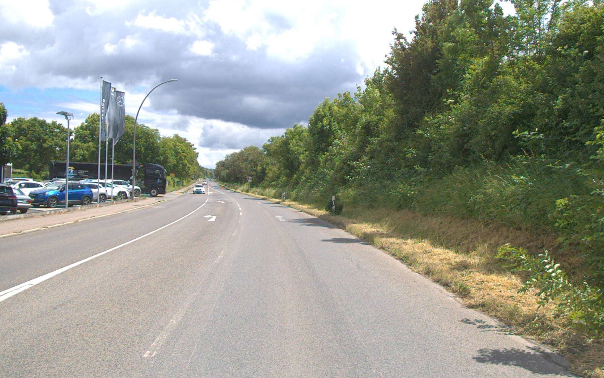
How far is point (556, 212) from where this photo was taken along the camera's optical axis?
28.5 ft

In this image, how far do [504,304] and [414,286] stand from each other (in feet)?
6.20

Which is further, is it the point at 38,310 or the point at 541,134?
the point at 541,134

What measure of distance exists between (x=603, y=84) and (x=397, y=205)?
34.1 ft

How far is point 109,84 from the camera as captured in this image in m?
42.4

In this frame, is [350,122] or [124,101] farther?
[124,101]

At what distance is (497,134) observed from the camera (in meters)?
14.0

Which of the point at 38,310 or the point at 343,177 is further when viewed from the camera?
the point at 343,177

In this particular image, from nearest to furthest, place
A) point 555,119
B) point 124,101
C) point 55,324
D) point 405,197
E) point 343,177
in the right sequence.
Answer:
point 55,324
point 555,119
point 405,197
point 343,177
point 124,101

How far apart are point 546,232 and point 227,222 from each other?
14.7 meters

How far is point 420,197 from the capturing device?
17071 mm

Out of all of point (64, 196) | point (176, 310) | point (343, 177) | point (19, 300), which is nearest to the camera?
point (176, 310)

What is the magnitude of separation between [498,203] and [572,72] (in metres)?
3.76

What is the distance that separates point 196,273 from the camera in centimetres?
925

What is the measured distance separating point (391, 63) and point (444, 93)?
6.41 meters

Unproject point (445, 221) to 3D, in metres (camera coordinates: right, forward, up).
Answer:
(3.72, 13.98, -0.81)

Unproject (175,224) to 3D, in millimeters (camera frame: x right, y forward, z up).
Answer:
(-4971, 21319, -1329)

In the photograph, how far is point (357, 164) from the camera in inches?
1207

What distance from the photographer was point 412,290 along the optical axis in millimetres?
7926

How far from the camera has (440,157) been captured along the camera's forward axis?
1840 centimetres

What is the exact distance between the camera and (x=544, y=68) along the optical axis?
12787mm

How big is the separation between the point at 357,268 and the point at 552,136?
495 cm

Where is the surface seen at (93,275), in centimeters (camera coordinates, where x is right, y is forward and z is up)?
(-347, 907, -137)
